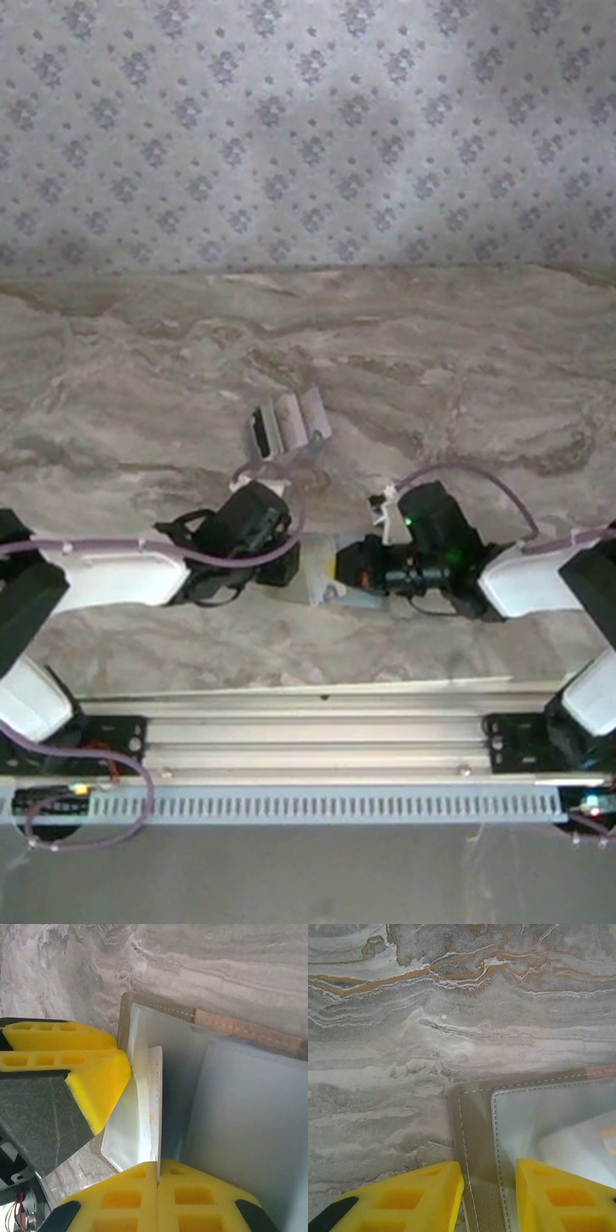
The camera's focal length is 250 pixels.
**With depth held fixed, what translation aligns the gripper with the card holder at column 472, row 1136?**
left by 0.2 inches / up by 0.4 inches

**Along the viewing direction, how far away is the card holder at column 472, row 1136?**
3.8 inches

